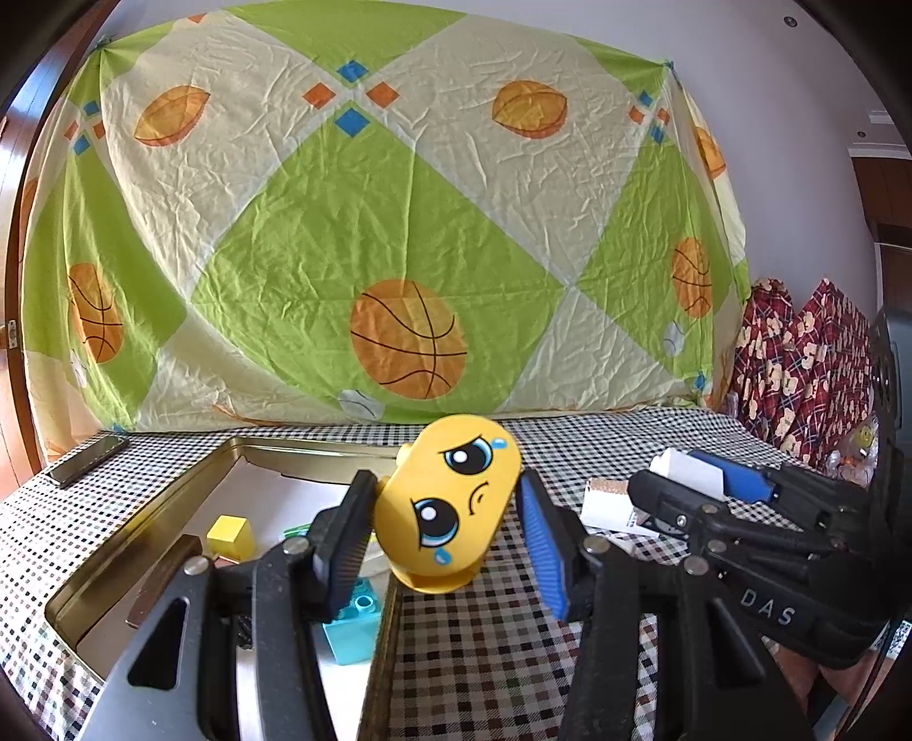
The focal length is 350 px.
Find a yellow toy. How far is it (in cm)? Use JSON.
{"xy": [438, 511], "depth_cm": 10.1}
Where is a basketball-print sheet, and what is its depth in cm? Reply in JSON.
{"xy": [416, 214], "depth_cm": 40.5}
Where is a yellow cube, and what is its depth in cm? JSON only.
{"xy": [229, 538], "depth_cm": 19.0}
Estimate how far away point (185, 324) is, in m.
0.39
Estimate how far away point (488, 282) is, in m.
0.45
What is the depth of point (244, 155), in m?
0.33
